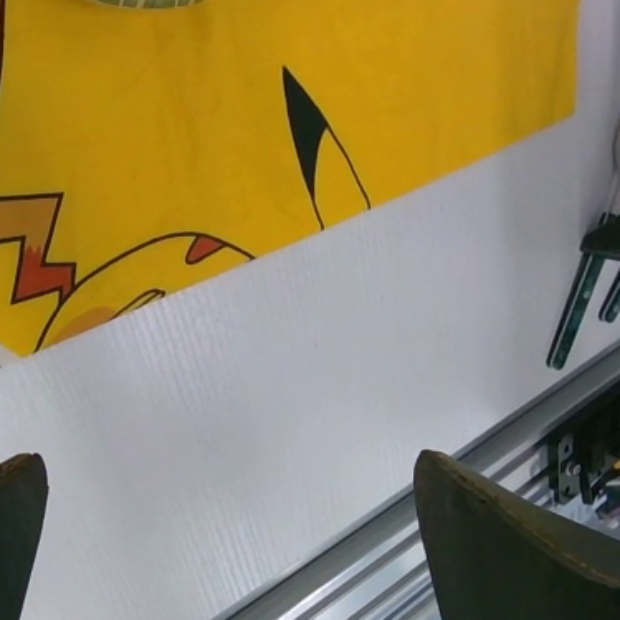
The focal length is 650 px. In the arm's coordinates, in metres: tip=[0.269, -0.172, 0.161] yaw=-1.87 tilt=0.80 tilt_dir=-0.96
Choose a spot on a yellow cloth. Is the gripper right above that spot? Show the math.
Yellow cloth: at (154, 151)
Where the gripper would land: (43, 354)
Gap right in the picture ≈ 0.051 m
Gap up in the picture ≈ 0.082 m
Picture right, in the arm's axes = (cos(yaw), sin(yaw)) = (cos(-1.87), sin(-1.87)) = (-0.295, -0.956)
Picture up, in the arm's axes = (-sin(yaw), cos(yaw)) = (0.956, -0.295)
Move = gap right * picture right + gap up * picture up = 0.051 * (-0.295, -0.956) + 0.082 * (0.956, -0.295) = (0.063, -0.073) m
New position = tip + move = (0.269, -0.172) + (0.063, -0.073) = (0.332, -0.245) m
Length of the move = sqrt(0.063^2 + (-0.073)^2) = 0.096 m
Lined up (within 0.02 m)? 0.096 >= 0.02, so no
